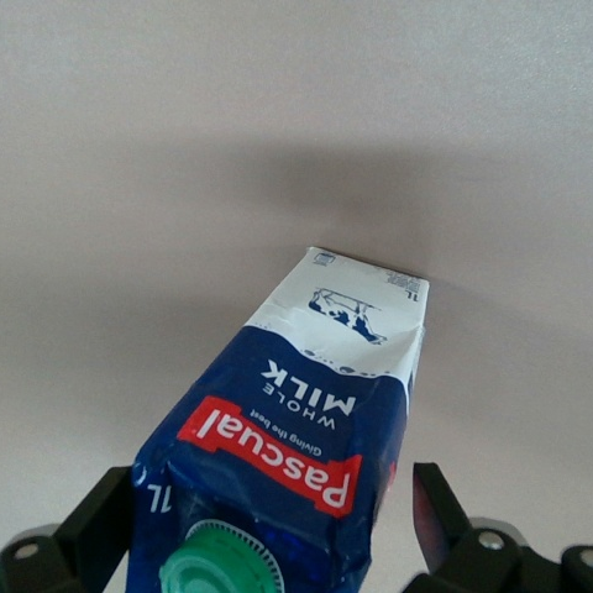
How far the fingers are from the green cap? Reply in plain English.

The green cap lies roughly 4.7 centimetres from the fingertips.

